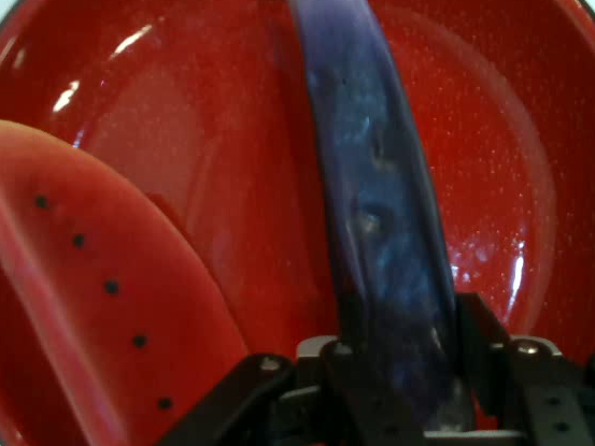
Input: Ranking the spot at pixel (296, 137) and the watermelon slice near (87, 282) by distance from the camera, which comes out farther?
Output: spot at pixel (296, 137)
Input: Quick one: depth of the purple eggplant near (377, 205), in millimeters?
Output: 179
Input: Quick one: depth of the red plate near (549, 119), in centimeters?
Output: 23.6
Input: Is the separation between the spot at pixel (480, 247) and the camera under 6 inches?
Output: no
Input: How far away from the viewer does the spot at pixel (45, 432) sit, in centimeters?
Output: 22.0
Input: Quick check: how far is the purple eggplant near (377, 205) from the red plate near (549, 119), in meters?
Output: 0.095
